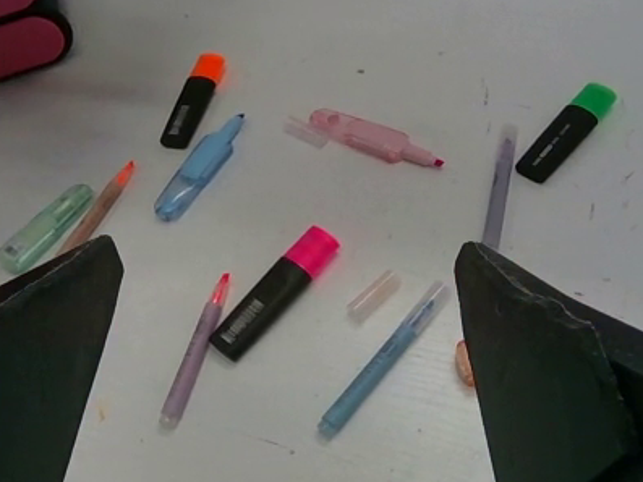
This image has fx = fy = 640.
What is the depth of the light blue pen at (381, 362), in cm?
40.5
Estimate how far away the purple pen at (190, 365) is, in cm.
40.7
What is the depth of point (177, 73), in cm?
59.3
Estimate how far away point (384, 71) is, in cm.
55.8
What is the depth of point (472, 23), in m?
0.589
